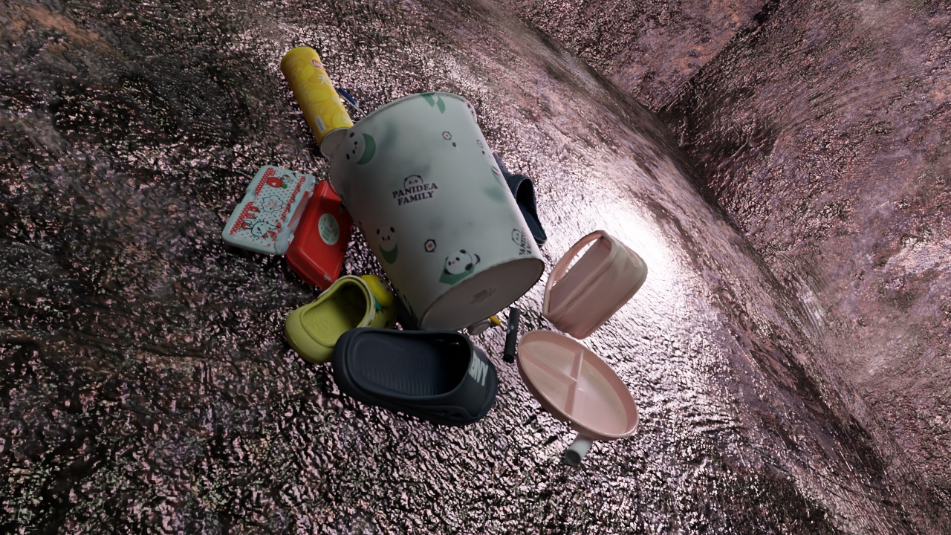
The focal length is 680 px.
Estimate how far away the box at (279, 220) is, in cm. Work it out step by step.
Opposite edges: (236, 206), (343, 261)
True size across the view ≈ 16.2 cm
Apparent size = √((343 − 236)² + (261 − 206)²) = 120 px
Distance = focal length × true size / apparent size = 680 × 16.2 / 120 = 91.8 cm
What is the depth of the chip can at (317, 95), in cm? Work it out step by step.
Opposite edges: (292, 48), (339, 142)
True size across the view ≈ 17.8 cm
Apparent size = √((339 − 292)² + (142 − 48)²) = 105 px
Distance = focal length × true size / apparent size = 680 × 17.8 / 105 = 115.3 cm
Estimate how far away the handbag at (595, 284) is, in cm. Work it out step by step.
Opposite edges: (626, 245), (553, 325)
True size across the view ≈ 20.5 cm
Apparent size = √((626 − 553)² + (325 − 245)²) = 108 px
Distance = focal length × true size / apparent size = 680 × 20.5 / 108 = 129.1 cm
